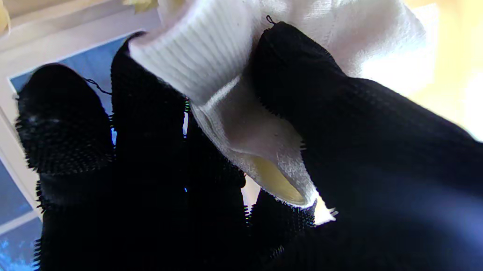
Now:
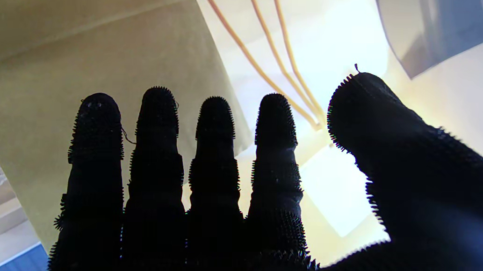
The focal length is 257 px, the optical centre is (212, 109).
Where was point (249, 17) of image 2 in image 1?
out of view
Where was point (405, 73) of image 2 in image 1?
out of view
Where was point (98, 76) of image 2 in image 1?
out of view
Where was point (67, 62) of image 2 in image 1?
out of view
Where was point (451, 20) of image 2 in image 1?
out of view
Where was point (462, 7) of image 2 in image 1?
out of view
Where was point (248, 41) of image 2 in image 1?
out of view
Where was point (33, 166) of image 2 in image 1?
out of view
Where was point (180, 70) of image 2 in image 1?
out of view
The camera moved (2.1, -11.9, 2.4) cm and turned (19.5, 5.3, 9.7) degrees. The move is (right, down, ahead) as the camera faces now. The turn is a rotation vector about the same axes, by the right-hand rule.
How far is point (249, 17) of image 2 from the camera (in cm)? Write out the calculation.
Same point in image 1: out of view, so can't triangulate
Estimated depth ≈ 54.8 cm
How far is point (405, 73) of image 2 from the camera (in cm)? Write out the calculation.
Same point in image 1: out of view, so can't triangulate
Estimated depth ≈ 64.8 cm
